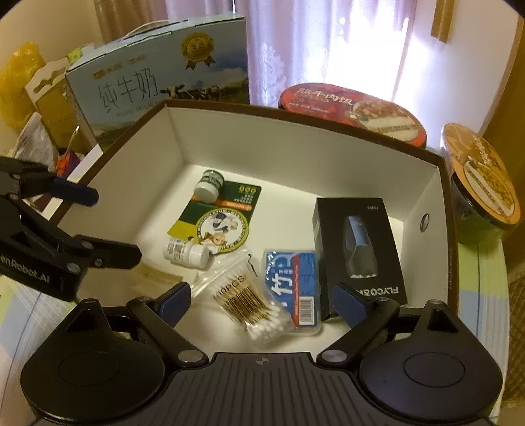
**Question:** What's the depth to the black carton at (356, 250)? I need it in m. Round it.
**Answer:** Its depth is about 0.22 m.

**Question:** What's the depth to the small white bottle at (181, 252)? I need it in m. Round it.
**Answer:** Its depth is about 0.25 m.

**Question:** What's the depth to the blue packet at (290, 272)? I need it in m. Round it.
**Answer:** Its depth is about 0.23 m.

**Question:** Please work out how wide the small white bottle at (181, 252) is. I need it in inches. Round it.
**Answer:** Probably around 1 in.

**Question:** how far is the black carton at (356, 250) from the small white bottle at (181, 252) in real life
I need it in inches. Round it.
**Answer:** About 7 in, straight-line.

